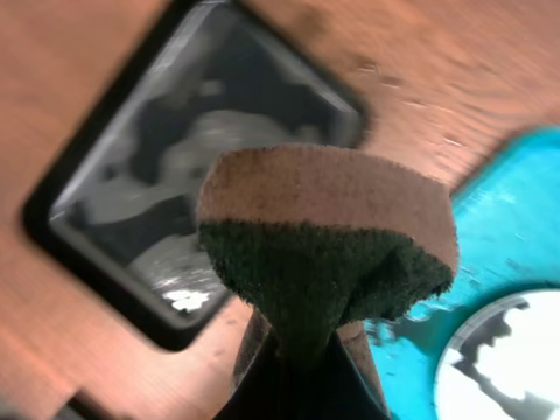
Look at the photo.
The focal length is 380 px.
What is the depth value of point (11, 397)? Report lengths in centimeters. 40.8cm
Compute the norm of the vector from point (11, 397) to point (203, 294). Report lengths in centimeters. 24.6cm
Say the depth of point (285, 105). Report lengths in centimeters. 32.4cm
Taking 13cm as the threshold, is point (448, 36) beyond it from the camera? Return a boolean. True
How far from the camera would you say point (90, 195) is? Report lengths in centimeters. 35.6cm
